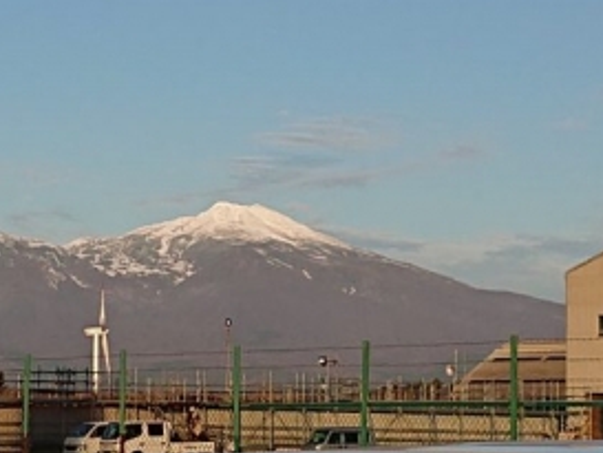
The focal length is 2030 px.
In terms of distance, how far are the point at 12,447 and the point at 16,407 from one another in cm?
128

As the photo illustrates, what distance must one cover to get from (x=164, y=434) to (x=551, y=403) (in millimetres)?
32520

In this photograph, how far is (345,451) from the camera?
373 centimetres

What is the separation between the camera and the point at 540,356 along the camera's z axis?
60552 mm

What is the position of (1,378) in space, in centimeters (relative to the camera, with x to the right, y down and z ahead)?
(-625, 318, 4201)

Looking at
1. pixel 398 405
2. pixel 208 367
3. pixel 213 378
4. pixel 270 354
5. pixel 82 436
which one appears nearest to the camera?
pixel 398 405

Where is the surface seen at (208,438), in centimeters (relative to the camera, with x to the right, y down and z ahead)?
(-221, 505, 4830)

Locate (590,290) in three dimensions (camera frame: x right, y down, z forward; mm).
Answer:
(8464, 1880, 60244)

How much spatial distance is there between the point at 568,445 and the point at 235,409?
2294 cm

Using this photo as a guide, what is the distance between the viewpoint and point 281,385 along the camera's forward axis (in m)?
34.8

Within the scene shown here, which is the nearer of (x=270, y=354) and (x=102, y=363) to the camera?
(x=270, y=354)

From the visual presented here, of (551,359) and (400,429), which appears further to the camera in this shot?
(551,359)

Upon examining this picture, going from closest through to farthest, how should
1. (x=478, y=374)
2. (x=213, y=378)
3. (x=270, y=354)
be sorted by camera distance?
(x=270, y=354)
(x=213, y=378)
(x=478, y=374)

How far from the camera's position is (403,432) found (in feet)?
87.3

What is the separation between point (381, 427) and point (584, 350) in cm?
2510

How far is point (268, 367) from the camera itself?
27.0 meters

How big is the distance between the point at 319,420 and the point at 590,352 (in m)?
24.3

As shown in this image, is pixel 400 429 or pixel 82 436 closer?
pixel 400 429

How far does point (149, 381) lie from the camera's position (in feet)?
168

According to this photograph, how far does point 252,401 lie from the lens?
3072 centimetres

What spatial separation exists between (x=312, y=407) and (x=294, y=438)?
15.6 ft

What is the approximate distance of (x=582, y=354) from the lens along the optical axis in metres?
50.3

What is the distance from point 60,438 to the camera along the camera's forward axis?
192ft
